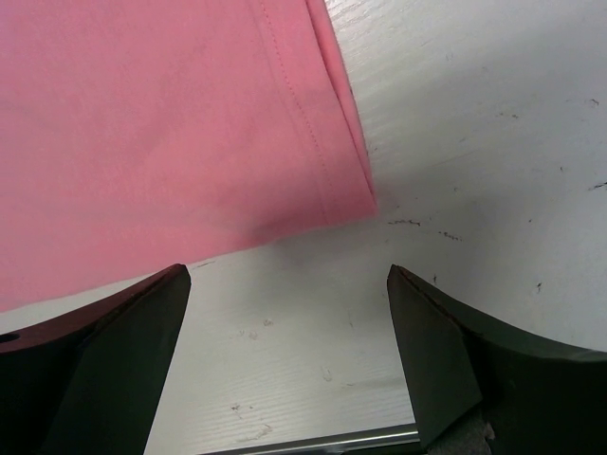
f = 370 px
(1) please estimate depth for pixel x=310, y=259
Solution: 20.0 cm
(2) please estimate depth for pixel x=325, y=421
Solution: 25.8 cm
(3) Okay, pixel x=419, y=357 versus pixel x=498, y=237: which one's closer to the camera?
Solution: pixel x=419, y=357
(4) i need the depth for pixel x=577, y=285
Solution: 18.3 cm
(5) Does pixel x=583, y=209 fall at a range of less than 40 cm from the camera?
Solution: yes
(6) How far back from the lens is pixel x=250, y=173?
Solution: 18.3 cm
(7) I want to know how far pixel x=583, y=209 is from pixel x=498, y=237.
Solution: 3.7 cm
